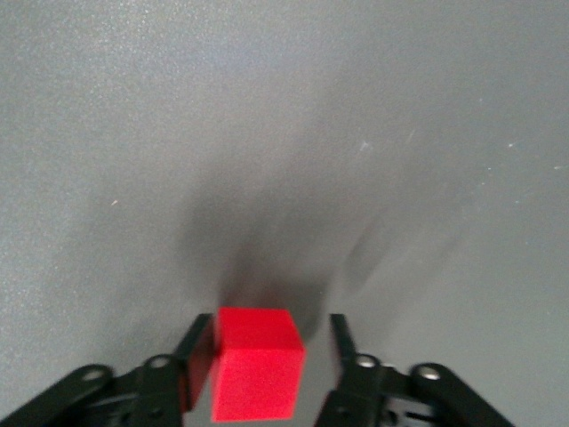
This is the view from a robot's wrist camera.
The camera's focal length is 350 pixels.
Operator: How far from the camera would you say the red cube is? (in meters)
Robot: 0.131 m
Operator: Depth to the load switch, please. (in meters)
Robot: not in the image
